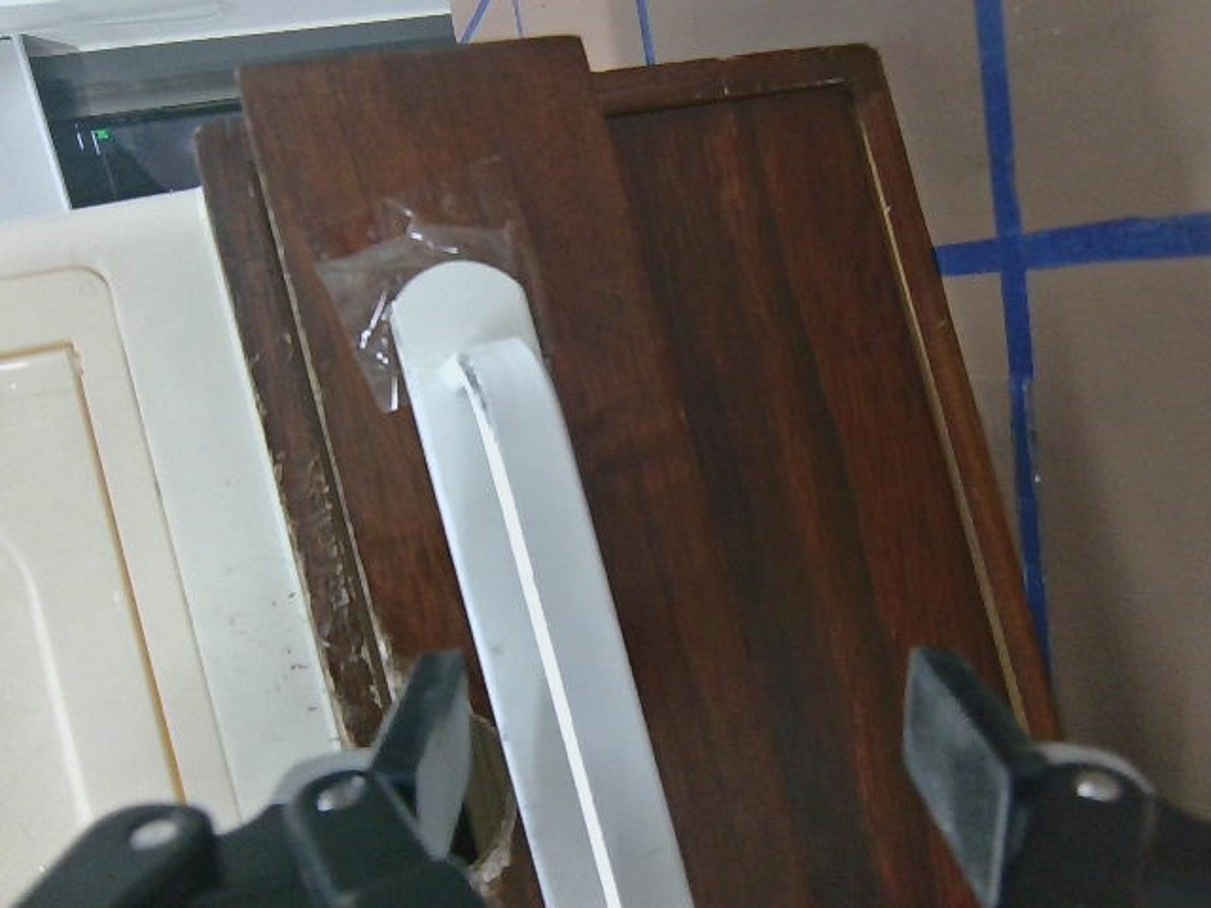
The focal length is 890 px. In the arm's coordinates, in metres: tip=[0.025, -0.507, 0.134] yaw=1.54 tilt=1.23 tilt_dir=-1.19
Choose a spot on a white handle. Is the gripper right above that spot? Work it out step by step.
White handle: at (485, 405)
Spot straight below the gripper: (684, 665)
Error right in the picture ≈ -0.038 m
Error up in the picture ≈ 0.039 m
Picture right, in the arm's axes = (cos(yaw), sin(yaw)) = (cos(1.54), sin(1.54)) = (0.031, 1.000)
Picture up, in the arm's axes = (-sin(yaw), cos(yaw)) = (-1.000, 0.031)
Move = error right * picture right + error up * picture up = -0.038 * (0.031, 1.000) + 0.039 * (-1.000, 0.031) = (-0.040, -0.037) m
Target = tip + move = (0.025, -0.507) + (-0.040, -0.037) = (-0.015, -0.544) m
Length of the move = sqrt((-0.040)^2 + (-0.037)^2) = 0.054 m
Lined up (within 0.02 m)? 0.054 >= 0.02, so no
